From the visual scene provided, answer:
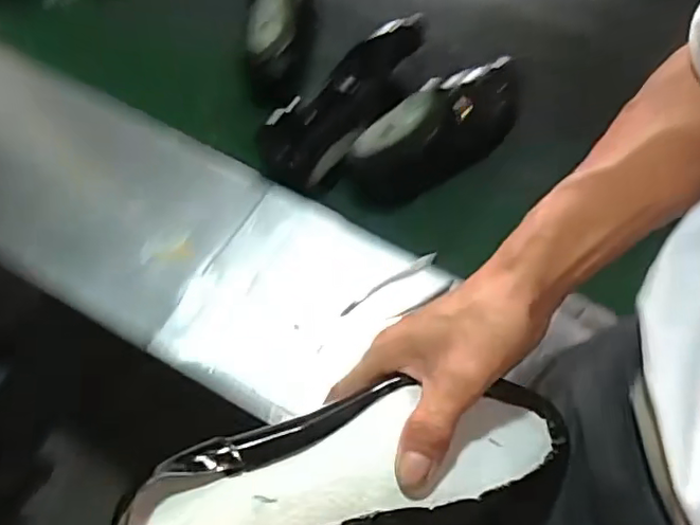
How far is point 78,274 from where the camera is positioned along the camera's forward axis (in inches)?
29.06

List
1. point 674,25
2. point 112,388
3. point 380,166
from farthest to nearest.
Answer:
point 112,388
point 674,25
point 380,166

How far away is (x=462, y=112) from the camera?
75.1 centimetres

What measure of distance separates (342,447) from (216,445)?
2.63 inches

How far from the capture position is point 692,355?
34.0cm

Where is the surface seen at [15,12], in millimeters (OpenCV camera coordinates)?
(-530, -399, 1075)

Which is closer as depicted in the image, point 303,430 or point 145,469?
point 303,430

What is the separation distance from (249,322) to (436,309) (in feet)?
1.117

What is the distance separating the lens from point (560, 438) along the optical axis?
1.300ft

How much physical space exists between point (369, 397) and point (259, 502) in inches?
3.19

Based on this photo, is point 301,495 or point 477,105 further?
point 477,105

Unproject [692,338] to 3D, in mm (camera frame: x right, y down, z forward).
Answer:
(192, 43, 343)

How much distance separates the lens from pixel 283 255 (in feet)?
2.341

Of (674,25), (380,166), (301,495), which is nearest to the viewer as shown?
(301,495)

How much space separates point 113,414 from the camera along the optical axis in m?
1.322

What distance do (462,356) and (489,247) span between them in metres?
0.362

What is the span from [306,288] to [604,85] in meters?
0.455

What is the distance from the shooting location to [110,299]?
68.9cm

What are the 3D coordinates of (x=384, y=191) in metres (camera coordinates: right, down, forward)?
(0.044, -0.085, 0.766)

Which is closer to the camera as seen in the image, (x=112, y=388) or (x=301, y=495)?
(x=301, y=495)

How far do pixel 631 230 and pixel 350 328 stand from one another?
33.3 centimetres

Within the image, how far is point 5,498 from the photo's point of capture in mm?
1287

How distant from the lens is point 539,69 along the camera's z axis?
0.834 metres
